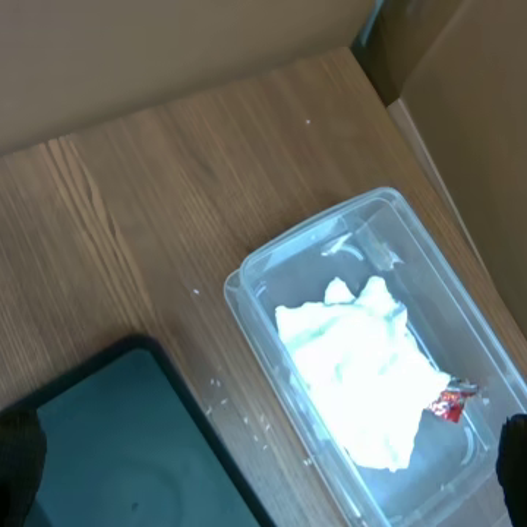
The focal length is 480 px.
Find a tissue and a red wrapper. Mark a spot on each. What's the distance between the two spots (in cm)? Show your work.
Tissue: pixel (353, 359), depth ≈ 48.0 cm
Red wrapper: pixel (448, 400), depth ≈ 49.1 cm
Difference across the image ≈ 11.0 cm
Depth difference = 49.1 - 48.0 = 1.1 cm
Distance = √(difference across the image² + depth difference²) = √(11.0² + 1.1²) = 11.1 cm
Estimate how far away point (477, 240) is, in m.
0.624
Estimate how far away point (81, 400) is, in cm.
44.0
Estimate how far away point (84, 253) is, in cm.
48.3
